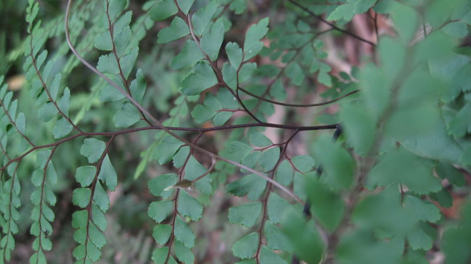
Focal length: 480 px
Input: depth of the green leaflet at (404,172)
A rough figure will do. Write numbers in words.
Output: twelve centimetres
Input: How much depth separates the point at (0,146) from the point at (256,107)? A rough figure will do. Write numbers in words.
Output: five centimetres
Input: How far is the dark green leaf at (199,80) from where the picture was taken? A rough figure will do. Write numbers in words.
Output: twenty centimetres
